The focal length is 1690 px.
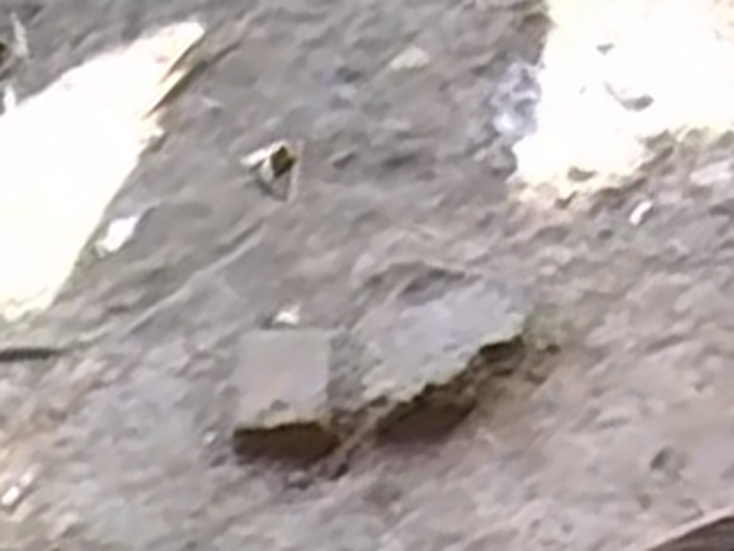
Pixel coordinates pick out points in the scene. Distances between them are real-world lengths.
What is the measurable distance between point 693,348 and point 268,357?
18.1 centimetres

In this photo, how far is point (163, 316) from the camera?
75.9cm

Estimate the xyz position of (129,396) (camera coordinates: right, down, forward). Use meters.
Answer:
(-0.100, 0.052, 0.728)

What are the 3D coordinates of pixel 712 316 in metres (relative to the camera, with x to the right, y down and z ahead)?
(0.148, 0.017, 0.714)

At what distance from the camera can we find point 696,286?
726mm

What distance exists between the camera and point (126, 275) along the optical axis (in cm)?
77.1

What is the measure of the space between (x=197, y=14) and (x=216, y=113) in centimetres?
6.7

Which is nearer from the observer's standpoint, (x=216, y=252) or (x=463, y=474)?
(x=463, y=474)

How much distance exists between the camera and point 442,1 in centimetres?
85.9

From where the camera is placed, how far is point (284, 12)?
866 millimetres

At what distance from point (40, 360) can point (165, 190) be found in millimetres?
107

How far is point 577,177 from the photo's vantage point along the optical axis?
0.774 metres

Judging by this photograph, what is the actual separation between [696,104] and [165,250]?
26.0 cm

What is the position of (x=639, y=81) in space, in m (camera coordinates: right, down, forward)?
(0.132, -0.094, 0.815)

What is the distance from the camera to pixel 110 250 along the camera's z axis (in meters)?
0.782

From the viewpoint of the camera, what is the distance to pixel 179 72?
85.0 cm

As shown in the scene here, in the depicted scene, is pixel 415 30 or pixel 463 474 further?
pixel 415 30

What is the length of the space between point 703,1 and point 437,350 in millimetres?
261

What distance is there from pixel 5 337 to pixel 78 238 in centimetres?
6.6

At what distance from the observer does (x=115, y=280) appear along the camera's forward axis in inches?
30.25
